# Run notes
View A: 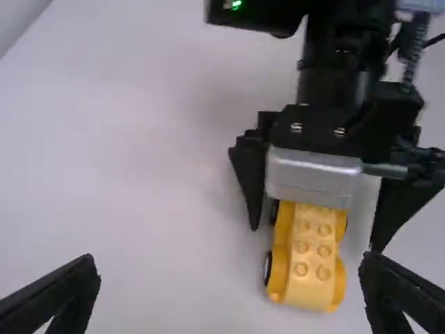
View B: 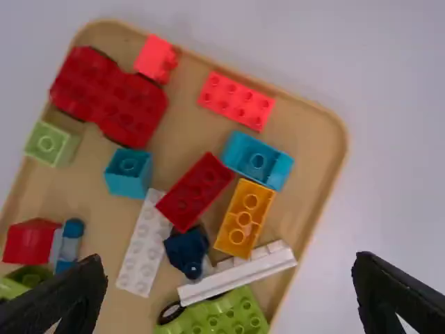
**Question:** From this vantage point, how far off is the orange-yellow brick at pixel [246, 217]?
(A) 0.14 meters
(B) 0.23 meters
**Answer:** B

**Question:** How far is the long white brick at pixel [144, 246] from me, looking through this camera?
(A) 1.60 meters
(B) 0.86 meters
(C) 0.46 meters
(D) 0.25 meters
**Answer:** D

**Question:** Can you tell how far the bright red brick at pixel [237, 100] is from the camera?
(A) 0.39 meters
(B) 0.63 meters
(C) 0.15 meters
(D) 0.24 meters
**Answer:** D

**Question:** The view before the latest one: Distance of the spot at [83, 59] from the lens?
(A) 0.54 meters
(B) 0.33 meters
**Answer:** B

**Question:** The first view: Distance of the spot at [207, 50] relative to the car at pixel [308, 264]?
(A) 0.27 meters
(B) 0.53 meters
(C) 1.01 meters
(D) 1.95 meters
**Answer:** A

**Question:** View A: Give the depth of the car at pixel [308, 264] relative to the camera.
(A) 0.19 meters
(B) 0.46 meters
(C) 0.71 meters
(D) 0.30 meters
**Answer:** A

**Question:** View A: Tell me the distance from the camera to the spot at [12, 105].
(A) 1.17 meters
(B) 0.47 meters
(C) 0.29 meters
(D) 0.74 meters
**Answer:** C

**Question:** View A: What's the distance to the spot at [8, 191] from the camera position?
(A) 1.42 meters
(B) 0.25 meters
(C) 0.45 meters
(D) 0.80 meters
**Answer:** B

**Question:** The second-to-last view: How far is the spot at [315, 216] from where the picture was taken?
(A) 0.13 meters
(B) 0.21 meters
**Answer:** B

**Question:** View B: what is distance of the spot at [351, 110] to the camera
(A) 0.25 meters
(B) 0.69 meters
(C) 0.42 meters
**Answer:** A

